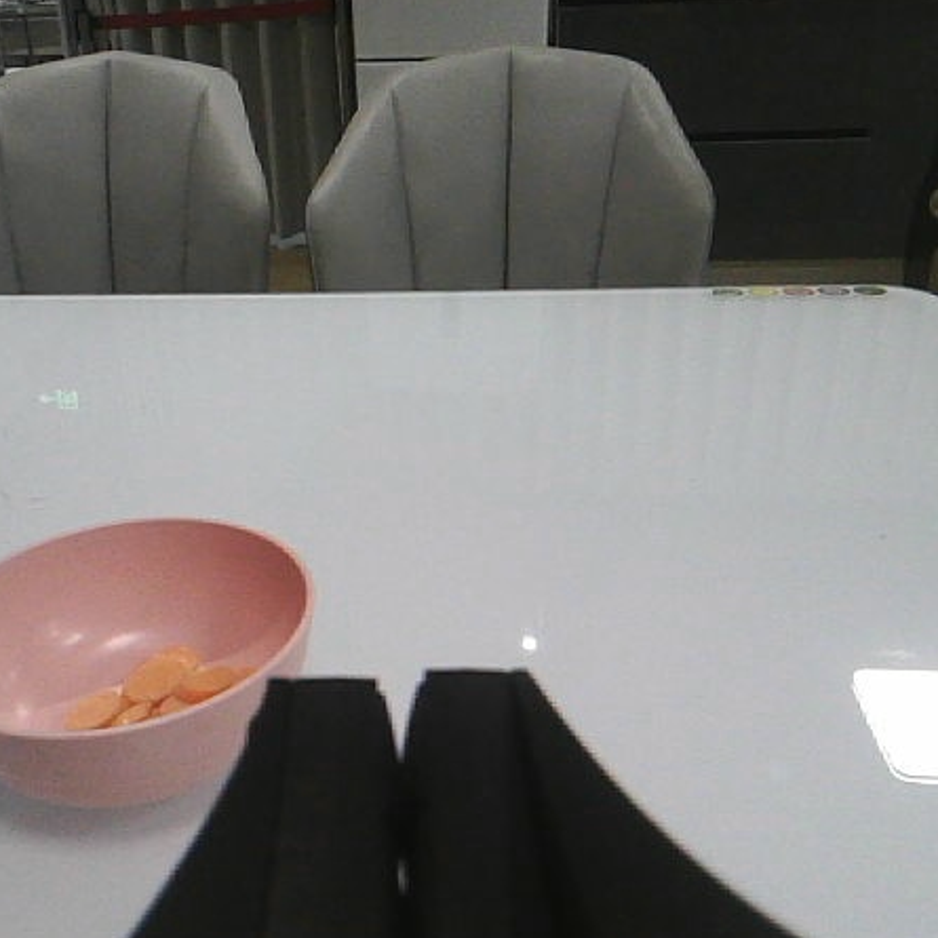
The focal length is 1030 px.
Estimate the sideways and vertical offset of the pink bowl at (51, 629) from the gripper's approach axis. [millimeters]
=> 132 millimeters to the left / 132 millimeters down
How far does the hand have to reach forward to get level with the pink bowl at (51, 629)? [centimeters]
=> around 26.2 centimeters
